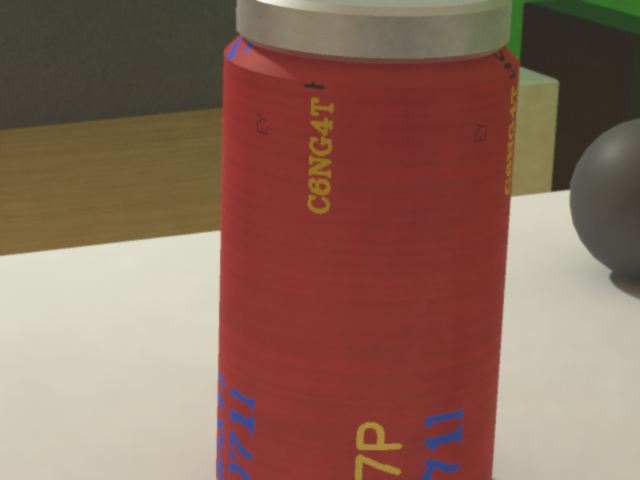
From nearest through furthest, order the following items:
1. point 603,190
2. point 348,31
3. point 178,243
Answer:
point 348,31 < point 603,190 < point 178,243

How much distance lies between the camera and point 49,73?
4.182 m

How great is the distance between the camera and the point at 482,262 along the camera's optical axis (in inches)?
19.70

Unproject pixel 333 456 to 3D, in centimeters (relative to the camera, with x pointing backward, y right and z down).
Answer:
(-50.2, 0.4, 5.9)

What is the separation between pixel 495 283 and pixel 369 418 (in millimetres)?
52

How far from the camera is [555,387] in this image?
2.091 feet

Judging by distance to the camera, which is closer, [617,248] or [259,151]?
[259,151]

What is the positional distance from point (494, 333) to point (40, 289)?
10.18 inches

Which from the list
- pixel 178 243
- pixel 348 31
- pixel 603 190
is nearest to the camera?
pixel 348 31

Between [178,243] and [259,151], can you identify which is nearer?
[259,151]

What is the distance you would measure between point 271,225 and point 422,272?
0.042 meters

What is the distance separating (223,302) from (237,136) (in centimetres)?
5.1

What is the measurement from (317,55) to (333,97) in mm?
12

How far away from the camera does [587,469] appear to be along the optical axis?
1.873ft

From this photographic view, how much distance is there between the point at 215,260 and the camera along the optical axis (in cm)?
76.3

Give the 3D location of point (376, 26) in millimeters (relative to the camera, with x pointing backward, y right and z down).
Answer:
(-470, 15, -55)

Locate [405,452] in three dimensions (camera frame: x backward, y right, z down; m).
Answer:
(-0.503, 0.024, 0.058)

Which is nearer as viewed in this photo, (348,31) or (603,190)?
(348,31)

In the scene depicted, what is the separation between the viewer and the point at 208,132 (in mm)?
4203

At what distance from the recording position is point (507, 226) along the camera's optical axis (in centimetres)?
51.4

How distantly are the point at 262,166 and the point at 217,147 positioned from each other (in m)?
3.593

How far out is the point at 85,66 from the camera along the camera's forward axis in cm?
422.5

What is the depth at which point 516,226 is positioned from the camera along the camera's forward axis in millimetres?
826
